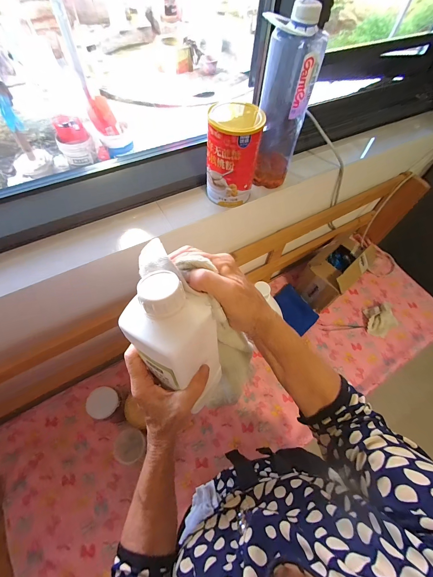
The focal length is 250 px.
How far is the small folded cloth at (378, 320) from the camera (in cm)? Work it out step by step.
Edge pixels: (364, 321), (397, 321)
Actual size ≈ 12.0 cm
Size in the image = 397 - 364 = 33 px
Distance = focal length * actual size / size in the image = 250 * 12.0 / 33 = 90.9 cm
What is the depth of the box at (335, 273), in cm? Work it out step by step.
Edge pixels: (303, 299), (364, 241)
Actual size ≈ 29.9 cm
Size in the image = sqrt((364 - 303)^2 + (299 - 241)^2) = 84 px
Distance = focal length * actual size / size in the image = 250 * 29.9 / 84 = 89.0 cm
